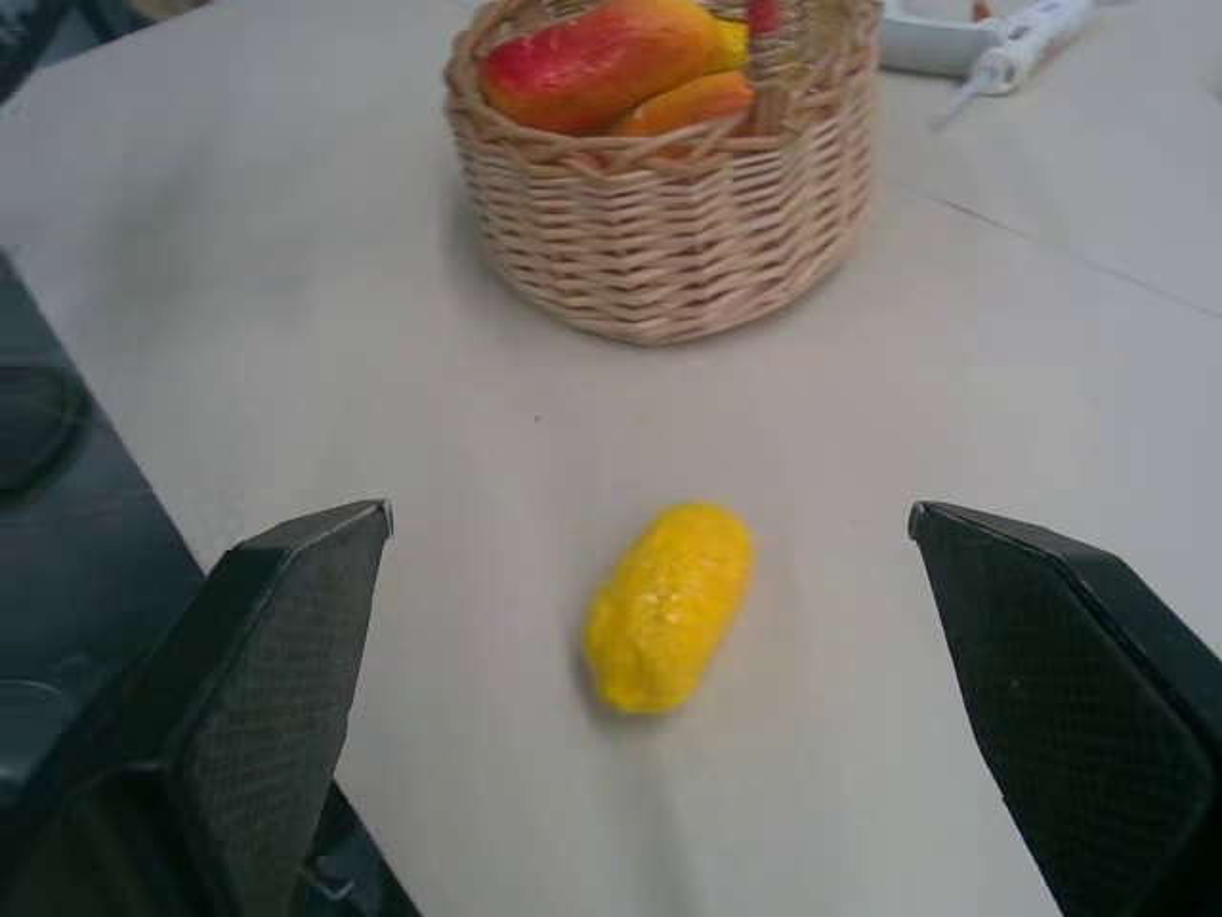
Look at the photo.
[request] I need the length of the lemon. Tell me briefly.
[reply] I'd guess 7.5 cm.
[request] Looking at the lemon, how wide is it? Tell me briefly.
[reply] About 4.1 cm.
[request] Estimate the distance from the camera to the lemon. Tell me briefly.
[reply] Somewhere near 23.1 cm.
